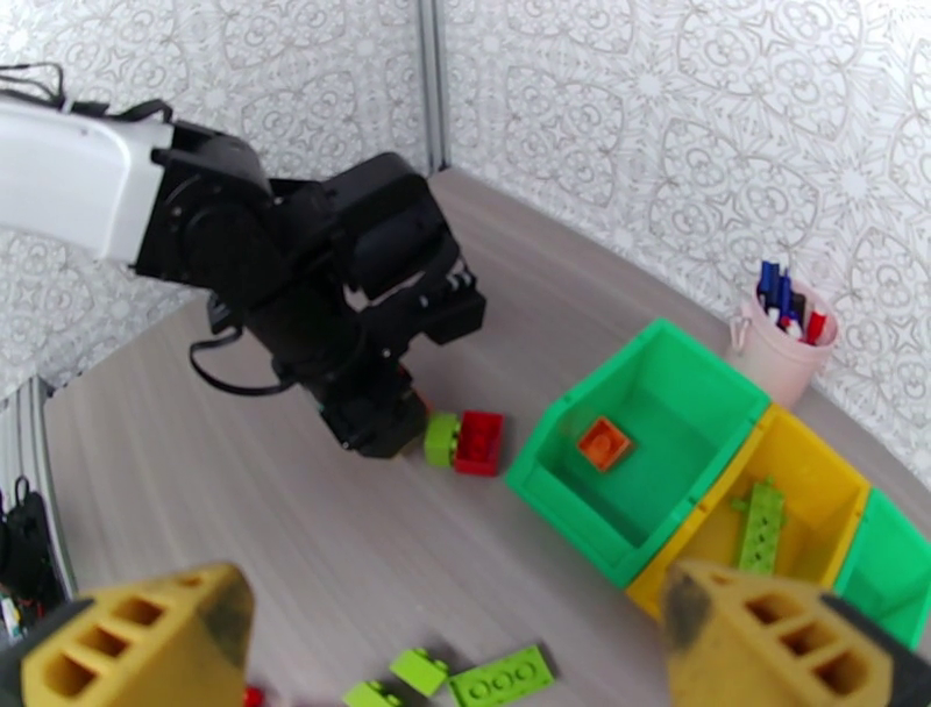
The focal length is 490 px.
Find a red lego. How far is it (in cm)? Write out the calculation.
Pixel: (480, 433)
Endpoints: (459, 440), (501, 446)
Span in the image = sqrt((501 - 459)^2 + (446 - 440)^2) = 42 px
Real span: about 3.3 cm
Distance = focal length * real span / span in the image = 490 * 3.3 / 42 = 38.5 cm
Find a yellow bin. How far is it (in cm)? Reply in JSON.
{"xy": [825, 492], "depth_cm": 29.1}
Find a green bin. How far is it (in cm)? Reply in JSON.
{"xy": [687, 411], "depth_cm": 39.4}
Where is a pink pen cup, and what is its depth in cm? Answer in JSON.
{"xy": [777, 362], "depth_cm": 33.1}
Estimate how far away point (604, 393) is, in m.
0.365
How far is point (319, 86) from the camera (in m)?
0.573
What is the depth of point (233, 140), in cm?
20.3
